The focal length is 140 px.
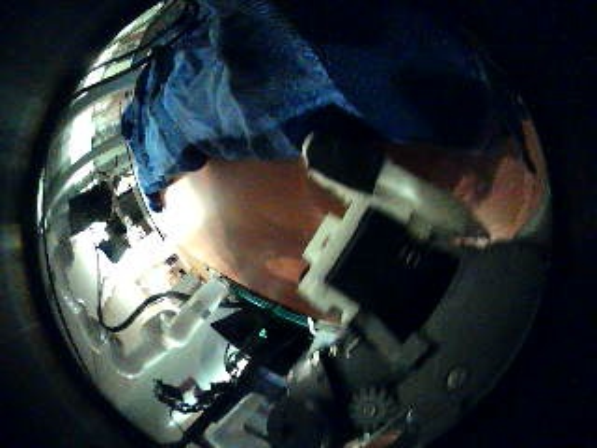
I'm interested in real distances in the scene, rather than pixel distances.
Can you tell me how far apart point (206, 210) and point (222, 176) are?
0.243 feet

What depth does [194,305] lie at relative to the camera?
388 mm

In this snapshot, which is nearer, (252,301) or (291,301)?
(291,301)

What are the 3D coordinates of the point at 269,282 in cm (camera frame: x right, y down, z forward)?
(-3.3, 8.7, 18.5)

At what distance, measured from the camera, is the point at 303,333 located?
401mm

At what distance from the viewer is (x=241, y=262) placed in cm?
19.3

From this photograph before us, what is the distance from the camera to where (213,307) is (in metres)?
0.427

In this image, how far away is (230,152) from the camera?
0.087 meters

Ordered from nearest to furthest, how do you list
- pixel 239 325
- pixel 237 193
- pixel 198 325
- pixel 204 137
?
pixel 204 137
pixel 237 193
pixel 198 325
pixel 239 325

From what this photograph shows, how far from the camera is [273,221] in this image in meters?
0.118

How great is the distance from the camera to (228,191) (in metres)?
0.127

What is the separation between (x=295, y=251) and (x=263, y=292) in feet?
0.455

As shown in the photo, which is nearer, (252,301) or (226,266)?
(226,266)

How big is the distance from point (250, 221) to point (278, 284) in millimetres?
95

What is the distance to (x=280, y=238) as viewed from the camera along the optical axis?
0.125 metres

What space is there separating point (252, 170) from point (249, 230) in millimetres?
65

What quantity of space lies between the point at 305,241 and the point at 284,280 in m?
0.077

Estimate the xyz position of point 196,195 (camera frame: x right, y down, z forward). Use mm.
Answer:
(-129, -34, 163)

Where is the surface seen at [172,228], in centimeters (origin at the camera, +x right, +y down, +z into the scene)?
(-36.7, 2.5, 34.3)

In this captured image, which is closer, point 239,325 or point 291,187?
point 291,187

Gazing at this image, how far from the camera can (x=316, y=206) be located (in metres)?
0.093

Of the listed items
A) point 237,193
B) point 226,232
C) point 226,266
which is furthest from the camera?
point 226,266

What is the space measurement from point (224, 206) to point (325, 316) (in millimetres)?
188
